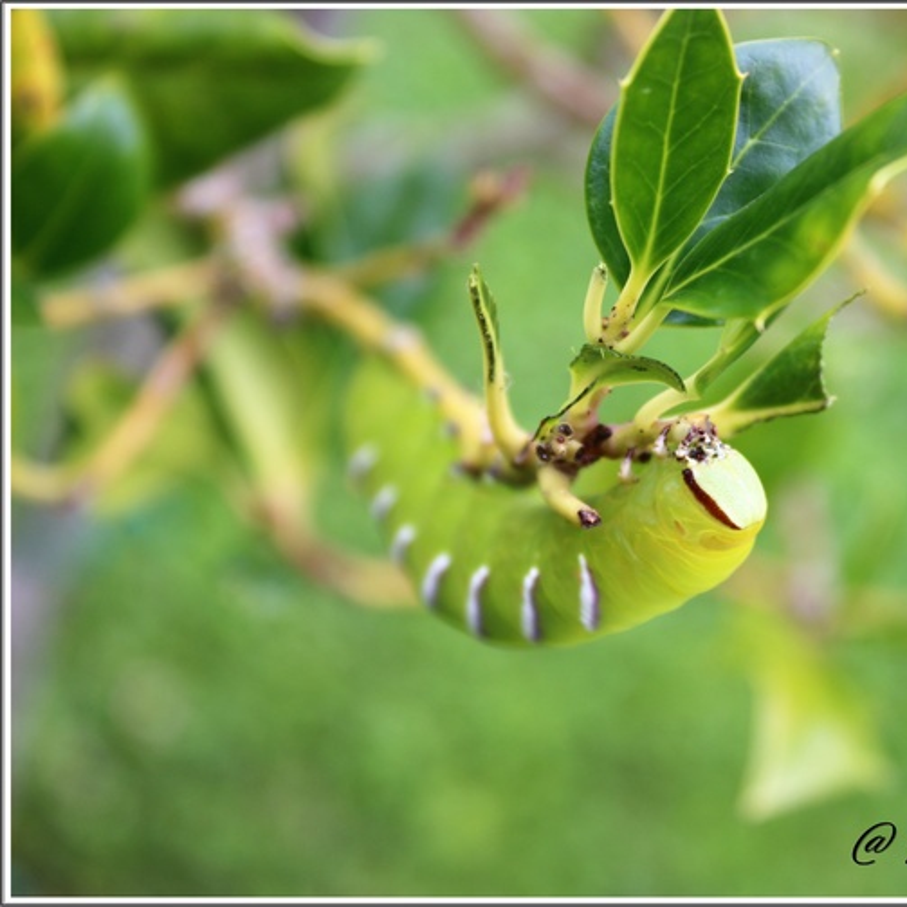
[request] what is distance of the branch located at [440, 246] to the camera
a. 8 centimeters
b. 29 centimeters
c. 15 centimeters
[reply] b
